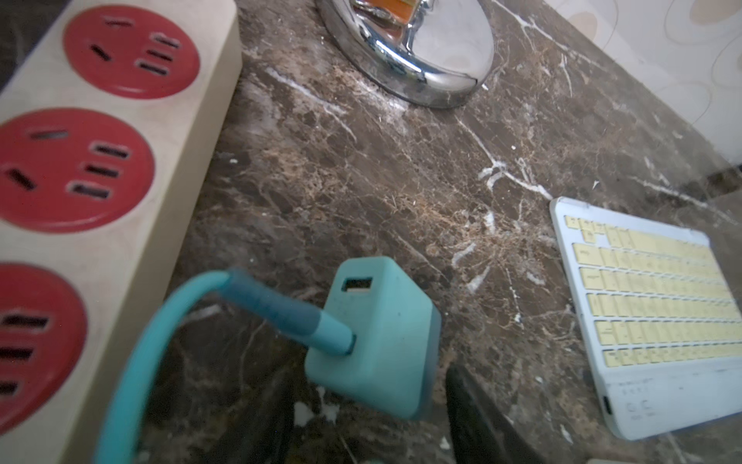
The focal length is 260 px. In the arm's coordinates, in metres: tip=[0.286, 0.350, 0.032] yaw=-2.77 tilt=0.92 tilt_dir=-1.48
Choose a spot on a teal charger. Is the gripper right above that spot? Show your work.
Teal charger: at (377, 302)
Where the gripper would land: (371, 378)
Offset right in the picture ≈ -0.007 m (as if seen from straight overhead; perspective puts the point's pixel right of the landing spot)
Offset up in the picture ≈ 0.022 m
Picture right, in the arm's axes = (cos(yaw), sin(yaw)) = (cos(-2.77), sin(-2.77)) = (-0.932, -0.363)
Picture up, in the arm's axes = (-sin(yaw), cos(yaw)) = (0.363, -0.932)
Move = offset right × picture right + offset up × picture up = -0.007 × (-0.932, -0.363) + 0.022 × (0.363, -0.932) = (0.015, -0.018) m
Target = tip + move = (0.286, 0.350) + (0.015, -0.018) = (0.301, 0.332) m
Distance to move = √(0.015² + (-0.018)²) = 0.023 m
Lined up (within 0.02 m)? 0.023 ≥ 0.02, so no
